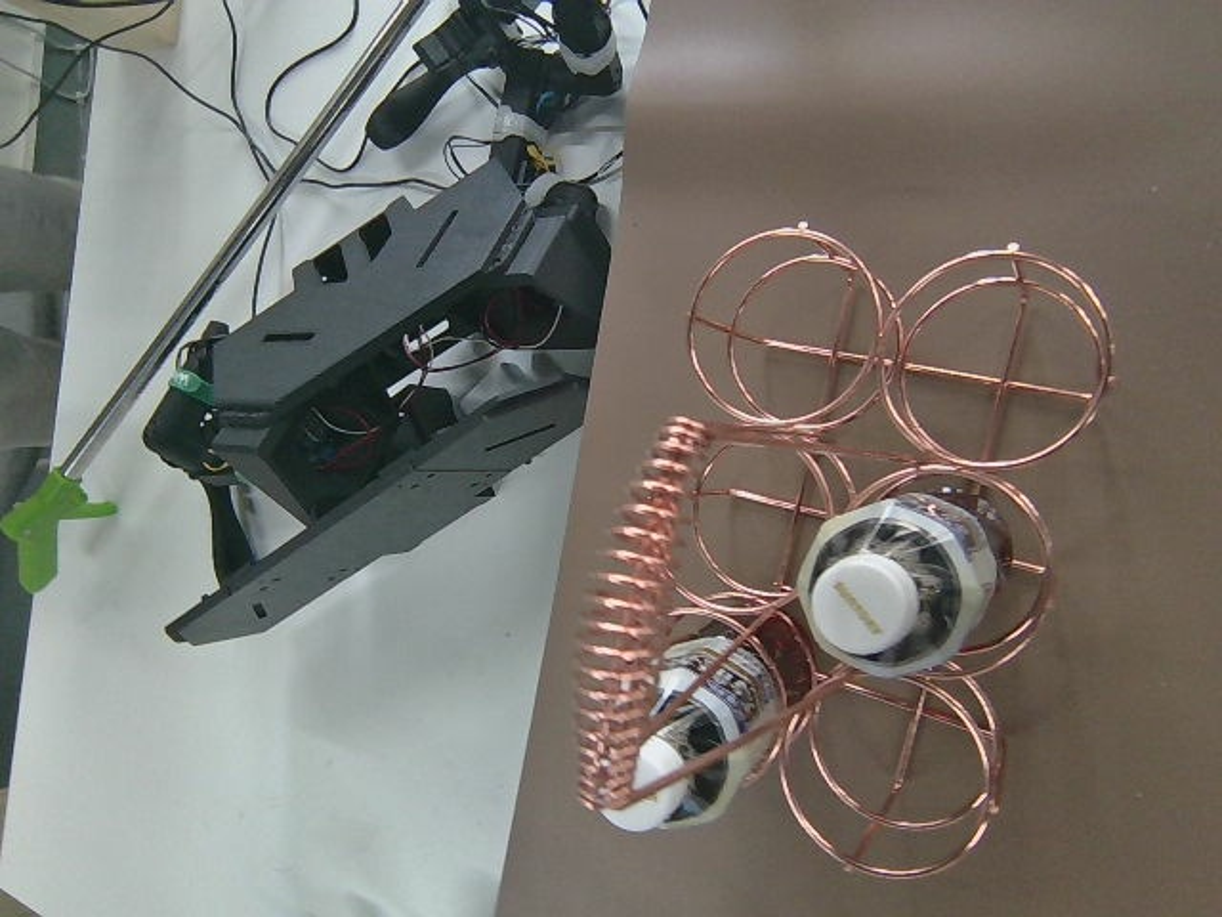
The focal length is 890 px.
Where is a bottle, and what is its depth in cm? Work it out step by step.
Pixel: (902, 574)
Edge pixels: (884, 502), (935, 666)
Apparent size = sqrt((935 - 884)^2 + (666 - 502)^2) = 172 px
Real size ≈ 5.8 cm
Depth = focal length * real size / apparent size = 890 * 5.8 / 172 = 30.0 cm
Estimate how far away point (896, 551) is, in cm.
29.7
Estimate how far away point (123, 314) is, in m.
0.891
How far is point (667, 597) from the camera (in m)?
0.275
